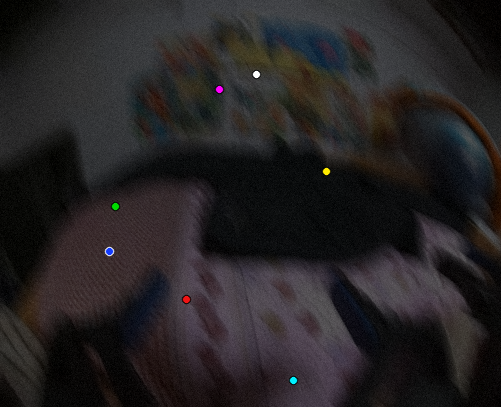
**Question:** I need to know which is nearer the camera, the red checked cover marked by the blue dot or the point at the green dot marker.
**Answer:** red checked cover marked by the blue dot

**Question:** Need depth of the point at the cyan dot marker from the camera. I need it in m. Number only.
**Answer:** 0.118

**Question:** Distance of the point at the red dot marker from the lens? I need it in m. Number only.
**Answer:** 0.165

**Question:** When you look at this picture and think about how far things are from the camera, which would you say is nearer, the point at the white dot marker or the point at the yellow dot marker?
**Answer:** point at the yellow dot marker

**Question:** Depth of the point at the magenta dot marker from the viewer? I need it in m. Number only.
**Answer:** 0.799

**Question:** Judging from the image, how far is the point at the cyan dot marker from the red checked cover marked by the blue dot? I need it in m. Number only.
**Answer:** 0.256

